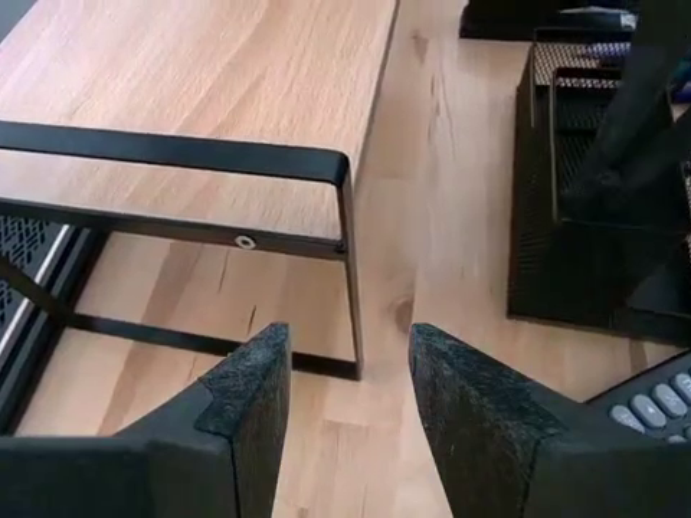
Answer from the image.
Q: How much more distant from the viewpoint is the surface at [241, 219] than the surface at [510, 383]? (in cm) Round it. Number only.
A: 8
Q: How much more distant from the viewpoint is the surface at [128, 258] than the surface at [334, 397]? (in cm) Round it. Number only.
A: 6
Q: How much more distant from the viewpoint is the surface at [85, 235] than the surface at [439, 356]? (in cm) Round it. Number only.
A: 23
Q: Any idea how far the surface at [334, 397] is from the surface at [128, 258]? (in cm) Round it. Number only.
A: 18
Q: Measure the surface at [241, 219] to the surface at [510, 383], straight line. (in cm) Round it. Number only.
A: 11
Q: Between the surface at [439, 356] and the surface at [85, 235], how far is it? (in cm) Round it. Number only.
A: 31
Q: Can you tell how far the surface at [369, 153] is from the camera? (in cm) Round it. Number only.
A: 37
